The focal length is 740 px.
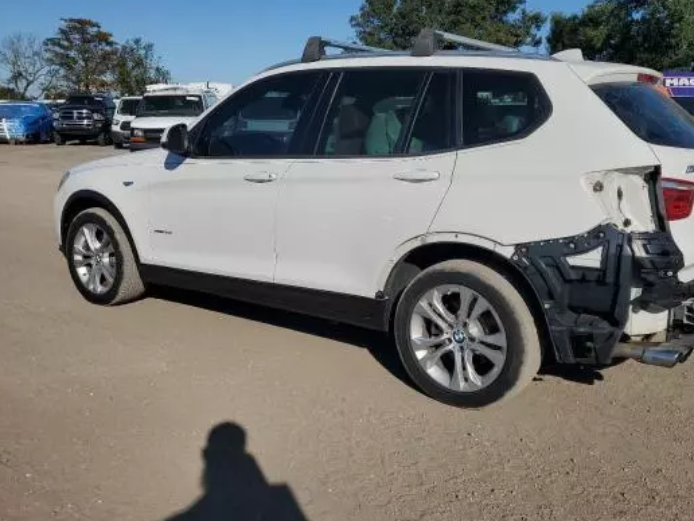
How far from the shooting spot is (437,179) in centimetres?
390

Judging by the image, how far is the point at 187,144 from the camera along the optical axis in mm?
5019

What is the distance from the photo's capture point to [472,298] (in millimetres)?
3852

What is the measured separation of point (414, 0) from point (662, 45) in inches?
1116

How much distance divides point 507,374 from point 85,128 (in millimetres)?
26373

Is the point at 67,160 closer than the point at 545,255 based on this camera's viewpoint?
No

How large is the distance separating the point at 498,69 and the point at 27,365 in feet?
10.7

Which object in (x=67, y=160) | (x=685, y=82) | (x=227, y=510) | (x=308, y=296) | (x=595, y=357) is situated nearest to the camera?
(x=227, y=510)

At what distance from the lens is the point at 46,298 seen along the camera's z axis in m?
6.02

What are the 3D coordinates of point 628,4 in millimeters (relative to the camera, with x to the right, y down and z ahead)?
(10260, -9304, 26674)

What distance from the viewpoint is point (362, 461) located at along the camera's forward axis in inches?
136

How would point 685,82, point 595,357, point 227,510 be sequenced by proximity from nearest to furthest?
point 227,510 < point 595,357 < point 685,82

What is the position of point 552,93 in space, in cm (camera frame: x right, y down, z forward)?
(104, -85, 374)

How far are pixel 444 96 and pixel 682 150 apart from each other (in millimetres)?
1258

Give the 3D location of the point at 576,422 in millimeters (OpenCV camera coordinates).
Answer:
(1182, 831, 3823)

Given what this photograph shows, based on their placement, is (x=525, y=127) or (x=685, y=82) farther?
(x=685, y=82)

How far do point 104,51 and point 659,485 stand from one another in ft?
211

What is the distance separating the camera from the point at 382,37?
5152 centimetres

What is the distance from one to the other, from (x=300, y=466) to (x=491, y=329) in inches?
48.0

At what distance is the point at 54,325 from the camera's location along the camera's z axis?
17.5 feet

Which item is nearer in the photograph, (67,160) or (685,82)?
(685,82)

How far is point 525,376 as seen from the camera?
12.3 feet

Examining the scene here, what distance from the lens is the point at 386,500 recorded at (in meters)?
3.13
